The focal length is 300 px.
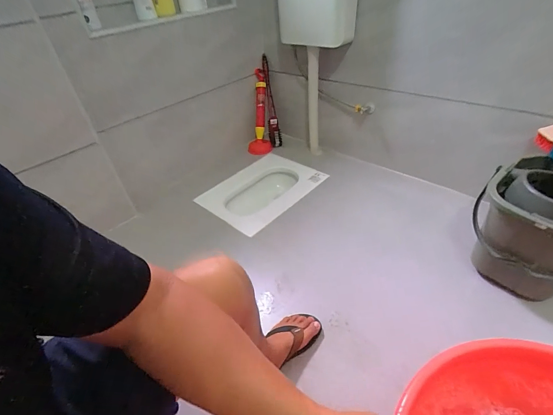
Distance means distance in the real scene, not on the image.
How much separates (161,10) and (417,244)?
4.461 ft

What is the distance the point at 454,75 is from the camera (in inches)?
43.37

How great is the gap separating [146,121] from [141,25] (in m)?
0.370

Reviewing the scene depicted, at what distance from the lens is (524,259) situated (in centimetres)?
80.5

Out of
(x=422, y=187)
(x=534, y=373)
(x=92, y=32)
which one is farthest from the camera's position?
(x=422, y=187)

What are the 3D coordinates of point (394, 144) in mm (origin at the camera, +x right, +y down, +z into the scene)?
(603, -322, 1519)

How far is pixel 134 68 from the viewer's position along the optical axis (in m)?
1.183

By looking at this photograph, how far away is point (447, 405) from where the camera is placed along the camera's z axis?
0.622 metres

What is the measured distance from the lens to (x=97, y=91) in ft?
3.676

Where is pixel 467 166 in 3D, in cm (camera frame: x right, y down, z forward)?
(88.9, -19.0, 138.1)

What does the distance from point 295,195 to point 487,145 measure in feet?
2.786

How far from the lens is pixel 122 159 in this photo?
134.9 cm

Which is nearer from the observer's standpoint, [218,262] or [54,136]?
[218,262]

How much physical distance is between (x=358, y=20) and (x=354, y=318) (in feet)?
3.591

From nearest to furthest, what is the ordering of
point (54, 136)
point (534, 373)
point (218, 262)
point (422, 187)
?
point (218, 262), point (534, 373), point (54, 136), point (422, 187)

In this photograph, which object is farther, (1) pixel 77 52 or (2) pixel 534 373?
(1) pixel 77 52

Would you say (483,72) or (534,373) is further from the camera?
(483,72)

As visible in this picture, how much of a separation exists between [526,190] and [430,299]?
0.458 meters

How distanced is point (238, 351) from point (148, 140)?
1265 mm

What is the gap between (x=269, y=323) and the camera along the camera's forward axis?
87.8cm

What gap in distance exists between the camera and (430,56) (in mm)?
1052

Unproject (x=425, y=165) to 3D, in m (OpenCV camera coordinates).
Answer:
(0.749, -0.212, 1.487)

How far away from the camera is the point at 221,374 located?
319 millimetres
